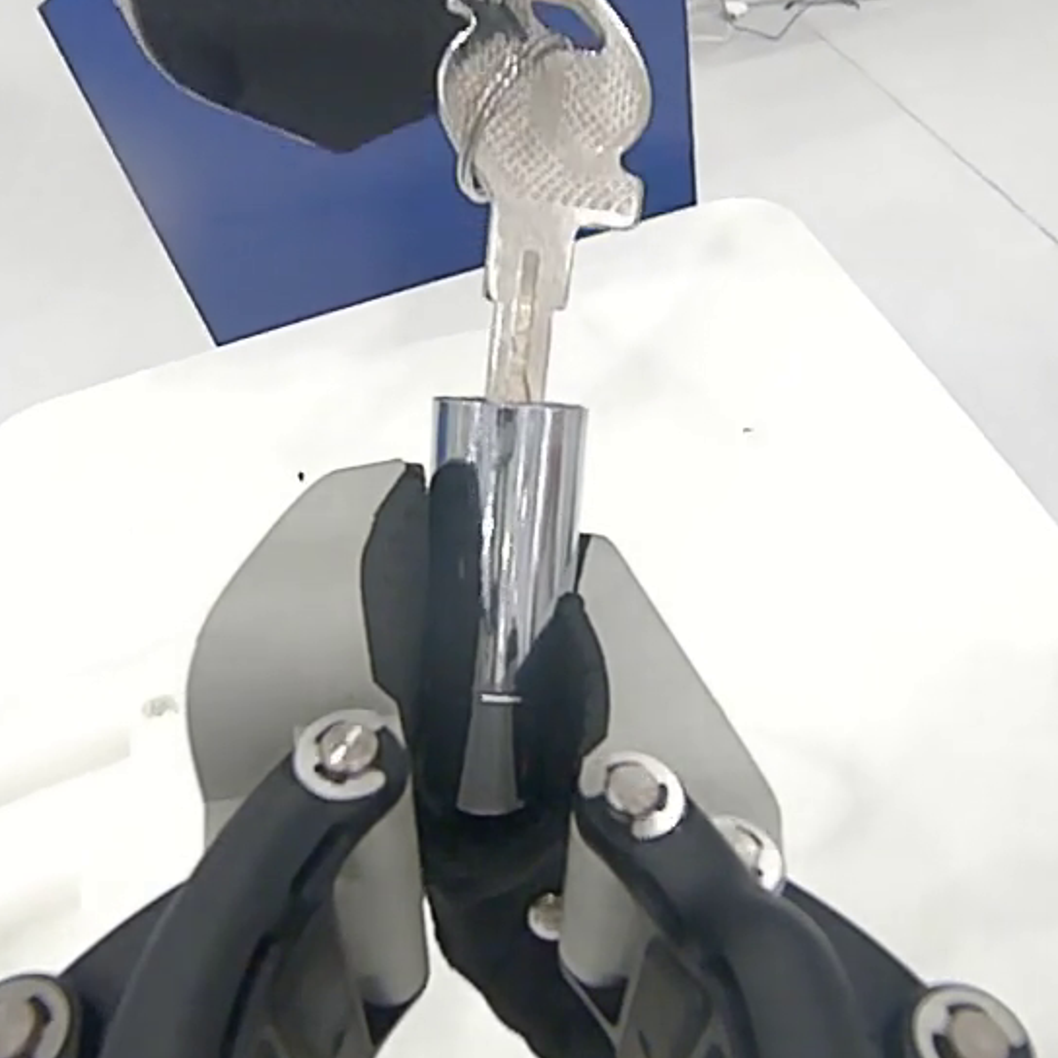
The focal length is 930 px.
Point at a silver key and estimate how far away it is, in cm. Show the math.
Location: (543, 113)
Endpoints: (458, 175), (631, 175)
Apparent size = 631 - 458 = 173 px
Actual size ≈ 2.1 cm
Depth = focal length × actual size / apparent size = 930 × 2.1 / 173 = 11.3 cm
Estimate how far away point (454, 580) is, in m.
0.107
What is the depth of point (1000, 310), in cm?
145.4
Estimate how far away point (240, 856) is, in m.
0.075
